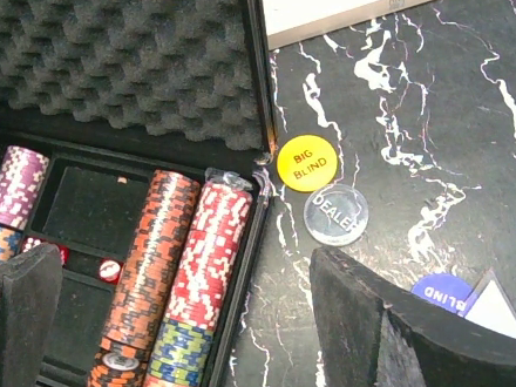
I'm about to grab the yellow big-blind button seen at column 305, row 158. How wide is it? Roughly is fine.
I'd say 5 cm.

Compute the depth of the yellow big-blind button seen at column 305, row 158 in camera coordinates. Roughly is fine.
Its depth is about 42 cm.

